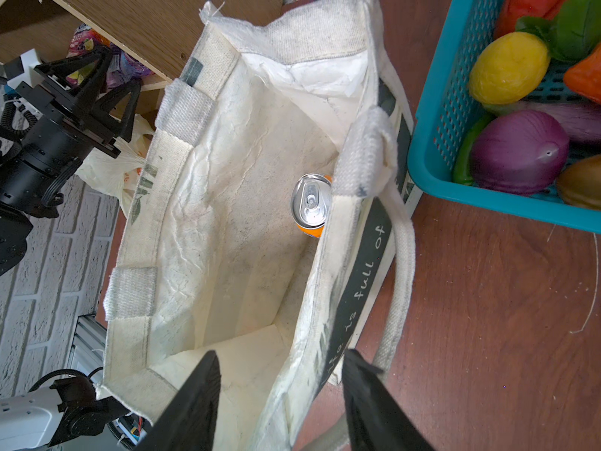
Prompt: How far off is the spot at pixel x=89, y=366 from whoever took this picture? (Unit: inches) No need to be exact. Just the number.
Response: 24

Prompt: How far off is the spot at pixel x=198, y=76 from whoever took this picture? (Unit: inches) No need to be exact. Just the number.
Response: 7

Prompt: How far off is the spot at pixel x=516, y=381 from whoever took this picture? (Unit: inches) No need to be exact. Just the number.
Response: 11

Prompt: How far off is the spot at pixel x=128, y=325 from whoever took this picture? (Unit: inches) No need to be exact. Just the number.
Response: 8

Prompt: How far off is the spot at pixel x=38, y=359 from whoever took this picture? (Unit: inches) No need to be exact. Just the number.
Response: 24

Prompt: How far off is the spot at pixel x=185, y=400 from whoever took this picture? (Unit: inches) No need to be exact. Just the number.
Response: 3

